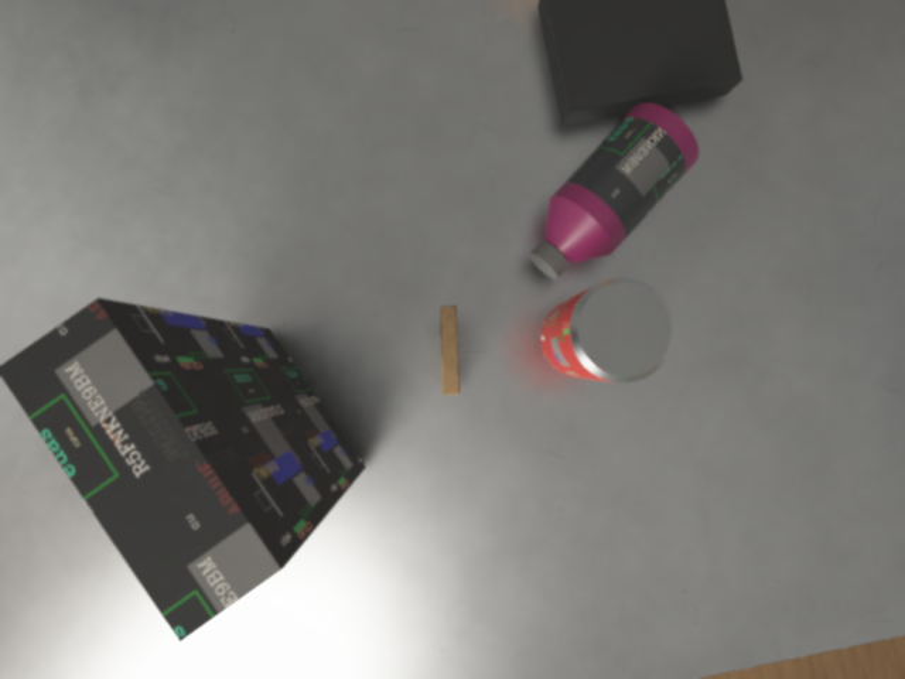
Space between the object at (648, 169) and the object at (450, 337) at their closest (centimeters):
7.4
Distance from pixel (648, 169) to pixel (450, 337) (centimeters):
19.1
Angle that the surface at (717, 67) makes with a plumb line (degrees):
90
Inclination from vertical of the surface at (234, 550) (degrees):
90
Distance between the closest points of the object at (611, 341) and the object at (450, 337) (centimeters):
7.0
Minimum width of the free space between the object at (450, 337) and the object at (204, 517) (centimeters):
9.1
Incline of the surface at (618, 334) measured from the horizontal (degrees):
0
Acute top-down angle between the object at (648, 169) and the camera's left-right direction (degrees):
47
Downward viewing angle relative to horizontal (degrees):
88
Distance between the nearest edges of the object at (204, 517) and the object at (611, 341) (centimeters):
17.5
